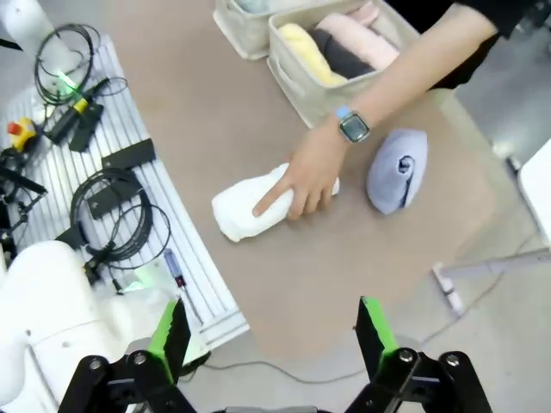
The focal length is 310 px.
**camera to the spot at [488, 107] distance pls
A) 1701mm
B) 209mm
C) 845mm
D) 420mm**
A

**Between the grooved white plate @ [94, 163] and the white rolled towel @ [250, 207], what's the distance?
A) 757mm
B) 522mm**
B

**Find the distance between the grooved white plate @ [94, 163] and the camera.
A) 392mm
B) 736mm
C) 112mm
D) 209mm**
B

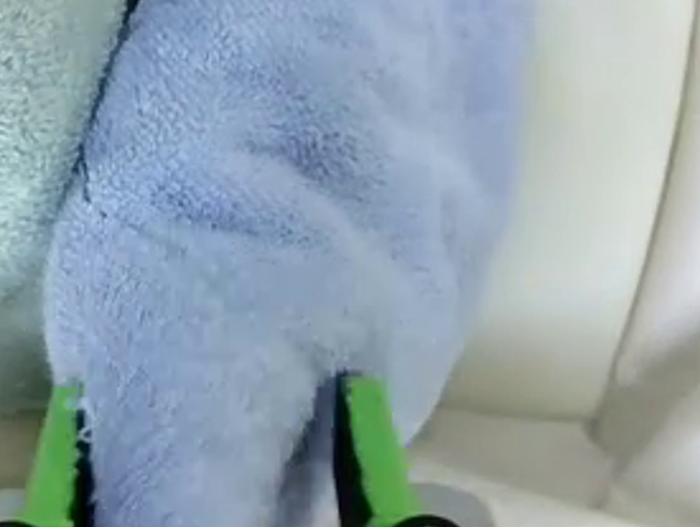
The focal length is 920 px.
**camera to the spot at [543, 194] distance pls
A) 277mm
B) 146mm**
A

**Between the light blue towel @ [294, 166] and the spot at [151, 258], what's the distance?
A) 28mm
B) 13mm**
A

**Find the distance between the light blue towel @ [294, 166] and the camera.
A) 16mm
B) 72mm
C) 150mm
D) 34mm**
C

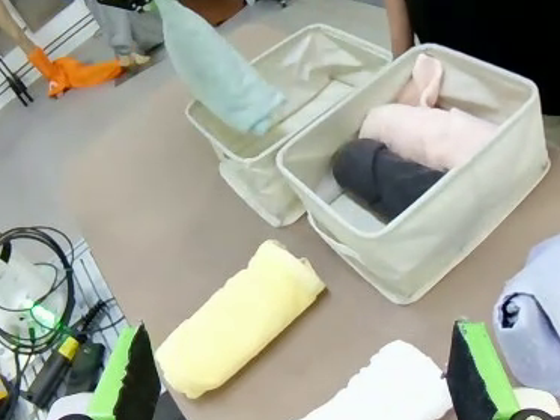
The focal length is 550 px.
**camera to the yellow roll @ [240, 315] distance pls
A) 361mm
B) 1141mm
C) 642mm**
C

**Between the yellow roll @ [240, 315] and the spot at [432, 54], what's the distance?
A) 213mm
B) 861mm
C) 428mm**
C

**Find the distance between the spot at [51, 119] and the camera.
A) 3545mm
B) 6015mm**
A

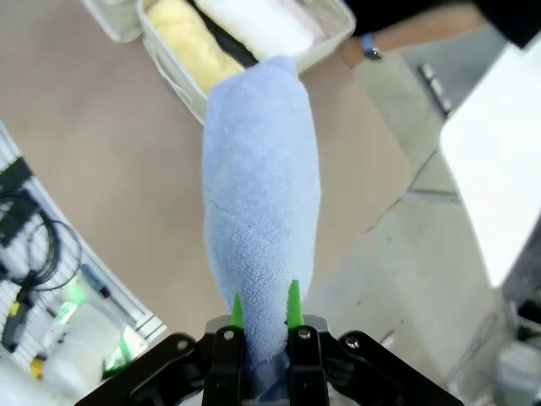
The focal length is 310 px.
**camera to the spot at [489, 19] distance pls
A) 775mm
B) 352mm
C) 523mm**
B

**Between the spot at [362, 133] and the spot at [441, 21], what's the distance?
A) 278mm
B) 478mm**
A

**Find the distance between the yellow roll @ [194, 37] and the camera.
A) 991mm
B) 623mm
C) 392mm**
C

